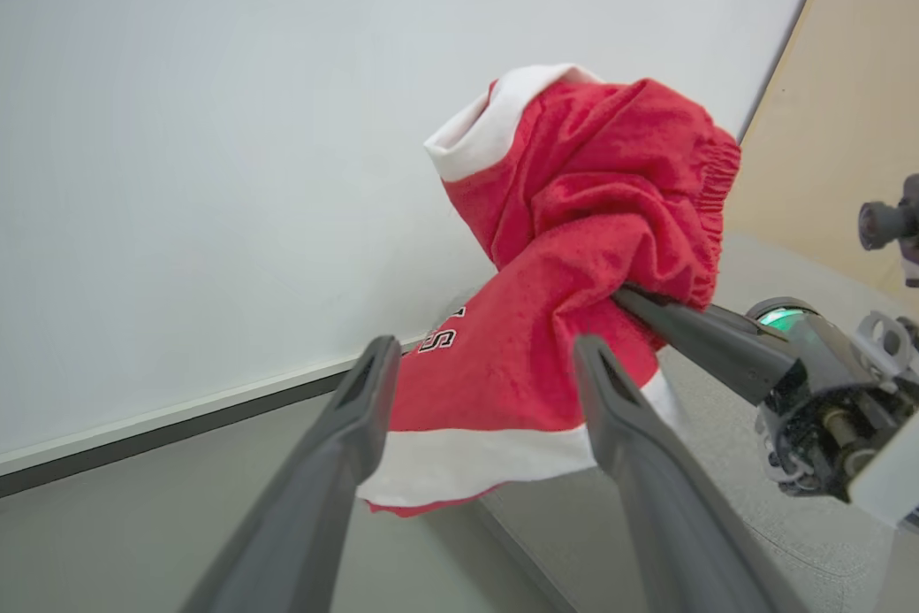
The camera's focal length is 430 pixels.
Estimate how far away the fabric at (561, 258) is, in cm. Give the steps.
Actual size ≈ 17.4 cm
Endpoints: (519, 479), (596, 78)
Size in pixels = √((596 - 519)² + (479 - 78)²) = 408 px
Depth = focal length × actual size / size in pixels = 430 × 17.4 / 408 = 18.3 cm
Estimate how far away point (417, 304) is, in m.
0.886
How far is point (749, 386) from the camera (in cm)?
17.2
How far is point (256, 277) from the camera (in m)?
0.631
